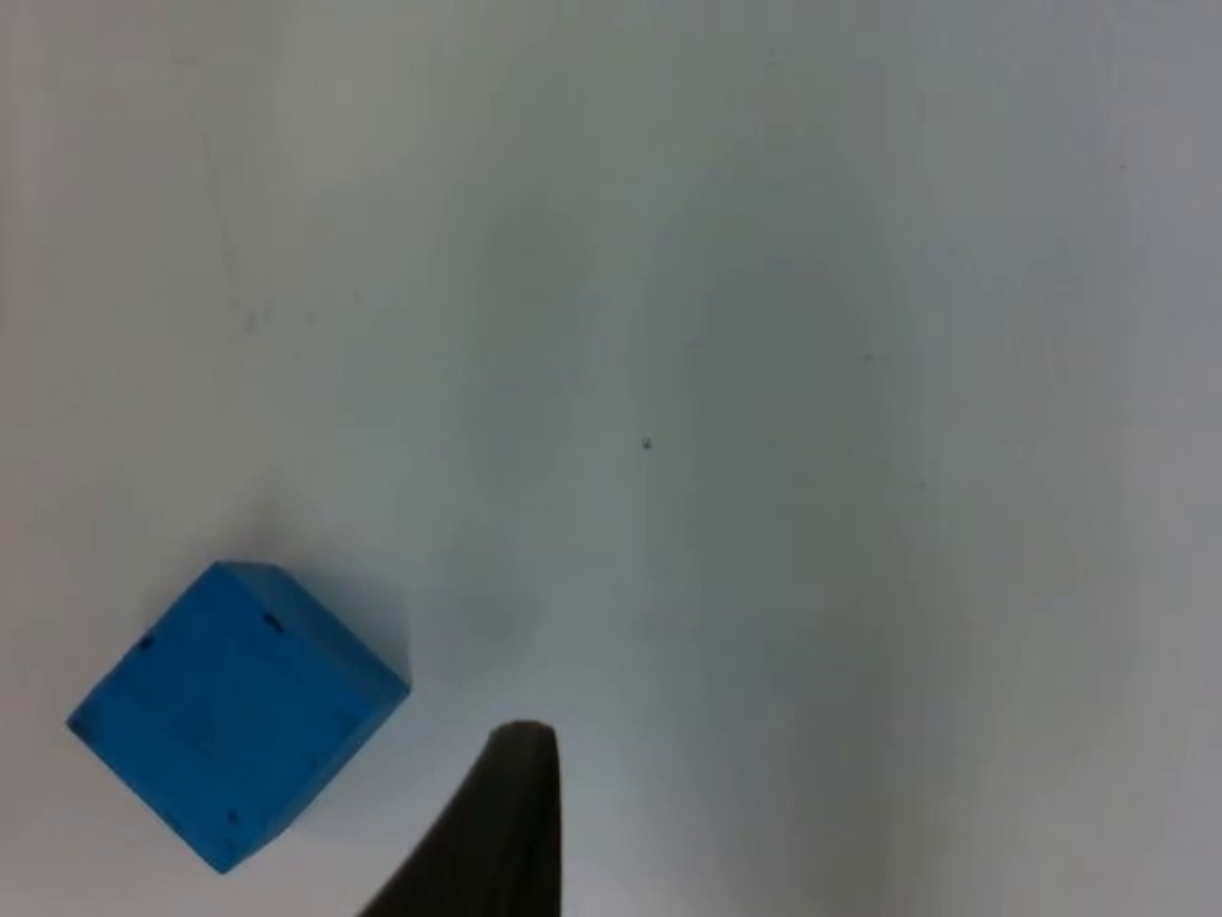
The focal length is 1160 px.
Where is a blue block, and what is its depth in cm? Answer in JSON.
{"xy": [239, 705], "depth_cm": 26.1}
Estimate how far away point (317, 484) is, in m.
0.313
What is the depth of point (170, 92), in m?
0.326
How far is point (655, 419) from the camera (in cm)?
31.3
